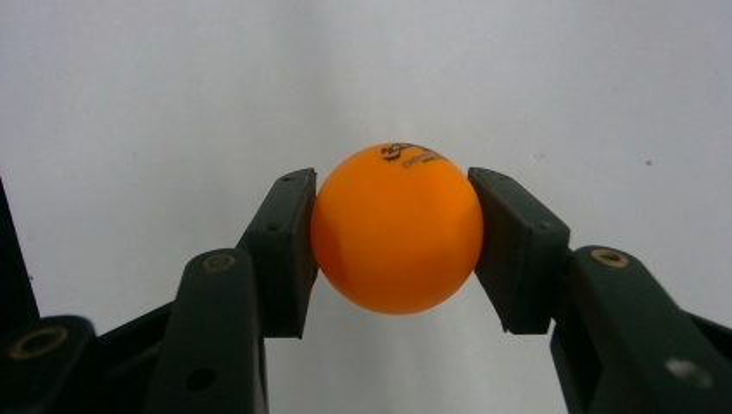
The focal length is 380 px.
How far off is the point at <648, 199> from whoever took this picture?
Answer: 0.161 m
What's the camera's distance to the orange ball at <396, 228>?
Answer: 0.085 m
The point at <287, 125> — depth?
Answer: 0.171 m
What is the distance between the camera and the point at <504, 371>?
Answer: 0.171 m
i need the depth for the point at <323, 45>
Answer: 0.168 m
How far is the point at <720, 276> from me, looking through this camera?
Answer: 0.161 m
From the point at <323, 45>, how far is the orange ball at <396, 228>?
Answer: 0.117 m
